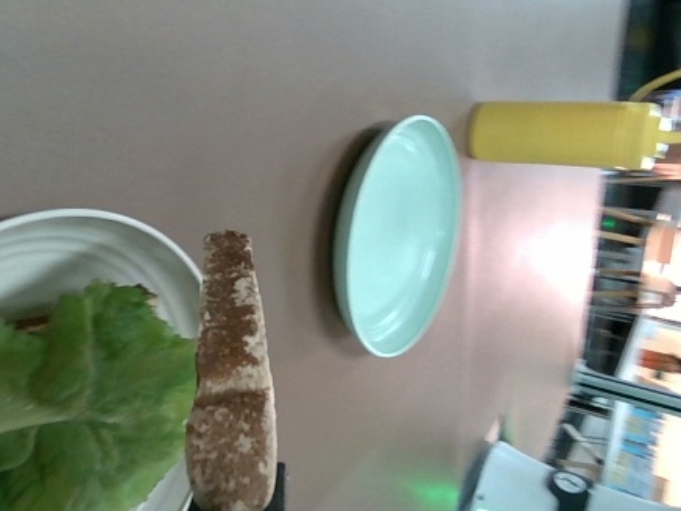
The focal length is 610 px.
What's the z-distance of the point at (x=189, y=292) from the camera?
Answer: About 30.6 cm
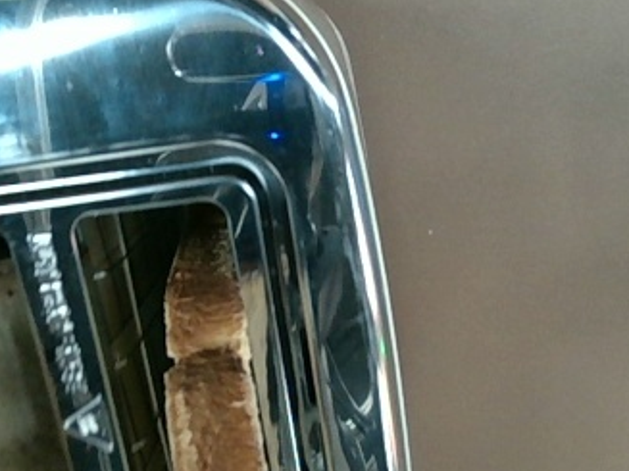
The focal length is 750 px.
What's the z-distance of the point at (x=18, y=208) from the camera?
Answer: About 16.7 cm
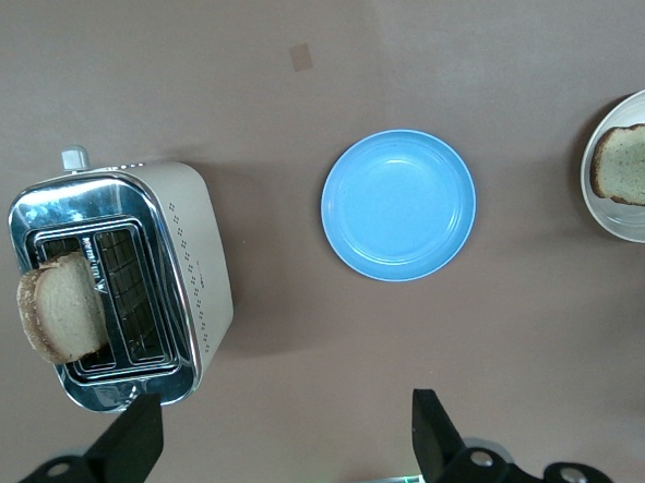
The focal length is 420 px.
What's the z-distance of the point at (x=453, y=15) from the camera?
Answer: About 51.3 cm
